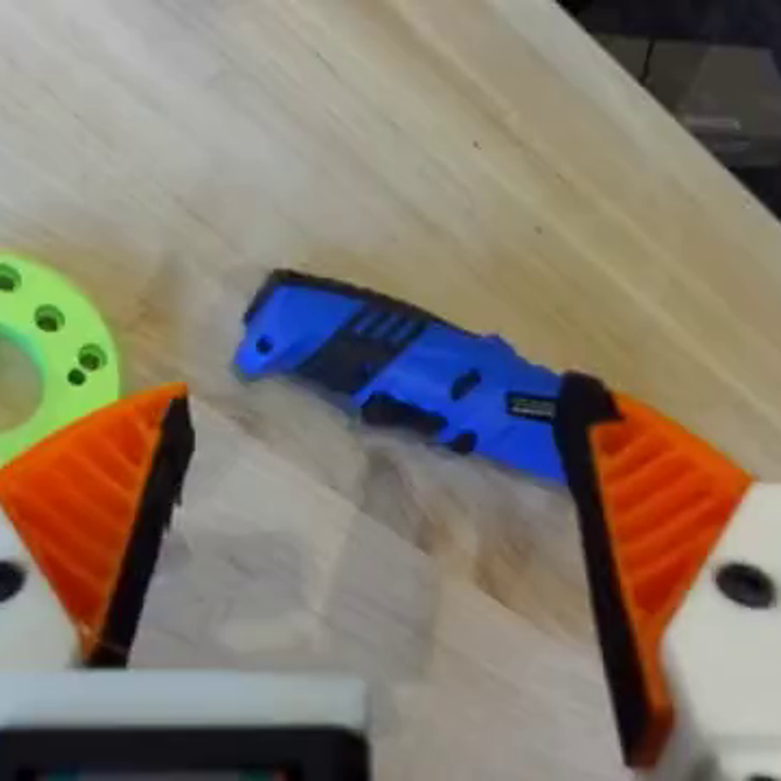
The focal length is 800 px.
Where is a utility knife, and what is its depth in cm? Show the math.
Location: (408, 391)
Edge pixels: (397, 427), (436, 317)
Size in the image = √((436 − 397)² + (427 − 317)²) = 117 px
Actual size ≈ 4.6 cm
Distance from the camera = focal length × actual size / size in the image = 800 × 4.6 / 117 = 31.5 cm
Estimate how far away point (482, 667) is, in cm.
33.7
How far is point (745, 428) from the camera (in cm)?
44.0
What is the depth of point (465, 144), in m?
0.391
